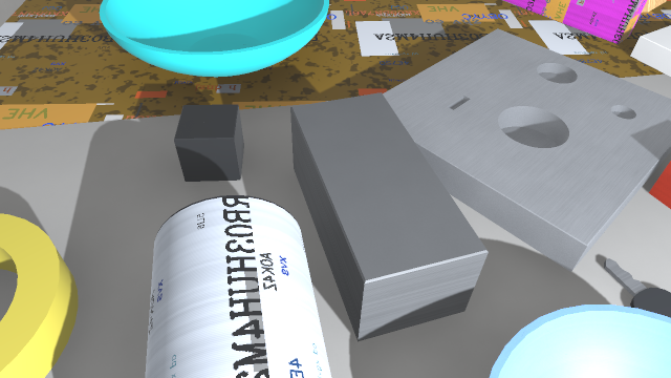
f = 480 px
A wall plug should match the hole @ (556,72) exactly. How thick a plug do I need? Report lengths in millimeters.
Roughly 29 millimeters.
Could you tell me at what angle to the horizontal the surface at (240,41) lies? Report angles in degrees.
Roughly 0°.
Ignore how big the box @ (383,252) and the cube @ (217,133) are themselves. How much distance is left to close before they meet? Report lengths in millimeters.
Roughly 33 millimeters.
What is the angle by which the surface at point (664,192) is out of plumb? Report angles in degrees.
Roughly 0°.
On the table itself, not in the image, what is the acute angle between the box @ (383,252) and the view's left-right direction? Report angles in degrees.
Roughly 73°.
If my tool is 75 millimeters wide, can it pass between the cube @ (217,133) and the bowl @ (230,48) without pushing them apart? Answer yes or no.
No.
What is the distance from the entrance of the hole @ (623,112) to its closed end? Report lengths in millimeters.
Roughly 5 millimeters.
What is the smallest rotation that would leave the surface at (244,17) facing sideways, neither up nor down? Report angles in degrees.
Roughly 60°.
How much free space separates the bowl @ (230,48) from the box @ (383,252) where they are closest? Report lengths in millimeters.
Roughly 71 millimeters.
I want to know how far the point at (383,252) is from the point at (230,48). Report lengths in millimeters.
Roughly 279 millimeters.
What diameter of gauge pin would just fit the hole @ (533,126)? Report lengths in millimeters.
Roughly 44 millimeters.
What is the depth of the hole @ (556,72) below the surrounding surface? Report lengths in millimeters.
Roughly 8 millimeters.
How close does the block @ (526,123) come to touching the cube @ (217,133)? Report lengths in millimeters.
Roughly 77 millimeters.
